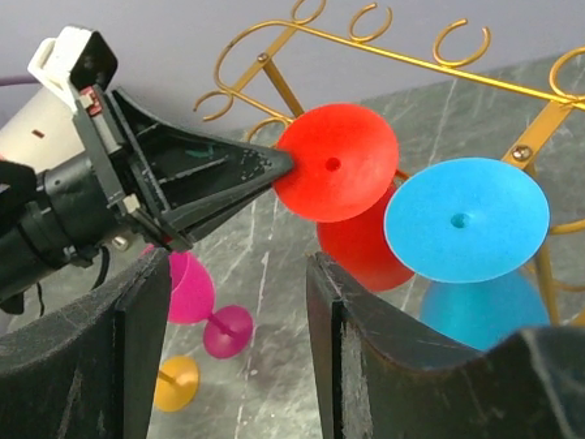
> Pixel (x=17, y=164) and pixel (x=44, y=35): how much farther off is the second one? Round it. Reply in plain English.
Pixel (x=44, y=35) is farther by 21 inches.
> Camera-to-pixel (x=97, y=371) range? Round it. Reply in plain English.
Looks like 3 inches.
> Pixel (x=532, y=311) closer than 6.4 inches to the lens?
no
> Depth estimate for pixel (x=154, y=353), please. Round it. Reply in plain English.
Pixel (x=154, y=353) sits about 5 inches away.
> Tell me how far into the scene pixel (x=502, y=127) sits, measured from the camera. Round it. Reply in plain English.
Estimated at 28 inches.
